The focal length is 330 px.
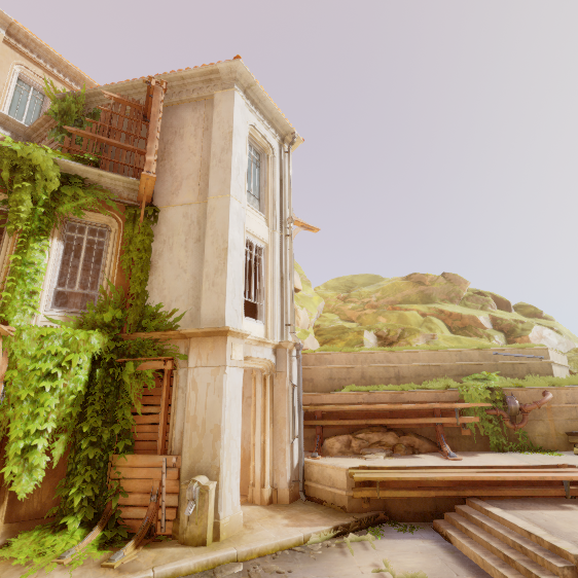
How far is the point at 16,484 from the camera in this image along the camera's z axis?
6.94 metres

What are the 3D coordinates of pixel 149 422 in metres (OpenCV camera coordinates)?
(-3.43, 3.30, 8.14)

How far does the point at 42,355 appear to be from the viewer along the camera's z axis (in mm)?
7797

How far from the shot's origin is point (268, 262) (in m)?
11.1

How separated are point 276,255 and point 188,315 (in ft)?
12.4

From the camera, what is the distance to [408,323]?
2063 cm

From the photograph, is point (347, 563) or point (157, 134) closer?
point (347, 563)

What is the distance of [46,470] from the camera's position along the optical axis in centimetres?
768

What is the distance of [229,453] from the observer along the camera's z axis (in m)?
7.46

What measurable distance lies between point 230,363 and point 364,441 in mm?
5503

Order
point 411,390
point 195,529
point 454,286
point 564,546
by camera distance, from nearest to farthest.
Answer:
point 564,546 → point 195,529 → point 411,390 → point 454,286

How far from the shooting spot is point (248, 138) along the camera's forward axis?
11.8 meters

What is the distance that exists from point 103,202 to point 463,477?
1181 centimetres

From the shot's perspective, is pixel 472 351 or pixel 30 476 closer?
pixel 30 476

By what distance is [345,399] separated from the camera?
11626 millimetres

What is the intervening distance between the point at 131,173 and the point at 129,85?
9.84ft

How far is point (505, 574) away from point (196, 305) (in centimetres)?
824

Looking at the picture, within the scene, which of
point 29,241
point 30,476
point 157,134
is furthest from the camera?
point 157,134

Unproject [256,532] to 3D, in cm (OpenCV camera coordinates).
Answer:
(-71, 540, 712)

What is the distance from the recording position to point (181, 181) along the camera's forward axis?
10277 millimetres

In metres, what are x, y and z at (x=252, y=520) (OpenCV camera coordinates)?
(-0.88, 5.62, 7.79)

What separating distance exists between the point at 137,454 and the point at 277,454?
372cm

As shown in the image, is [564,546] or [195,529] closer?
[564,546]
